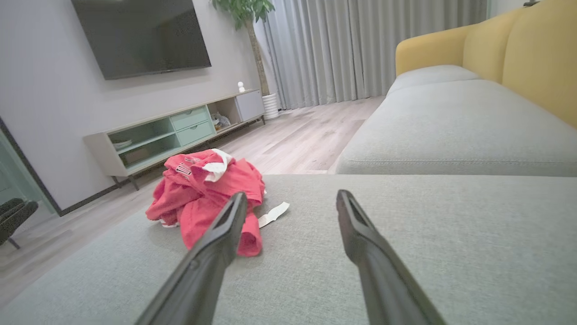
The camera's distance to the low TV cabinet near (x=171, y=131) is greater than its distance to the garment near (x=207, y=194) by 5.6ft.
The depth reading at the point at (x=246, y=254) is 0.9ft.
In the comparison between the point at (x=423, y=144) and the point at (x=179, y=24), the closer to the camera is the point at (x=423, y=144).
